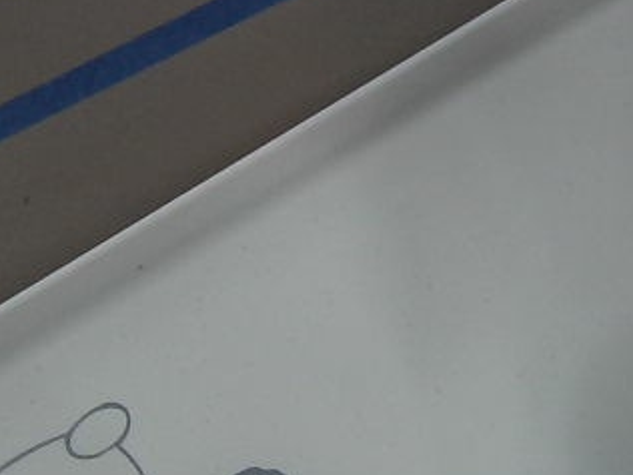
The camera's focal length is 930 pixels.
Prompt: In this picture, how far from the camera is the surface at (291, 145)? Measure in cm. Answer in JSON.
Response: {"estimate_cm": 25.4}

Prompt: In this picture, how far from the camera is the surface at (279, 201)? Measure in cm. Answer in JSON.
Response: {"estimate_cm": 26.1}

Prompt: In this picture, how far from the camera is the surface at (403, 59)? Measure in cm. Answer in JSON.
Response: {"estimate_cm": 26.9}

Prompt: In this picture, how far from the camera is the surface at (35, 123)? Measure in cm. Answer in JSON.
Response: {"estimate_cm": 27.0}

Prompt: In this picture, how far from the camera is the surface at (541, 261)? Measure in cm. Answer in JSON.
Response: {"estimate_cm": 25.6}

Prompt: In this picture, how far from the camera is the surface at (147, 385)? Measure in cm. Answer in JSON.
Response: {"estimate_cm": 25.4}

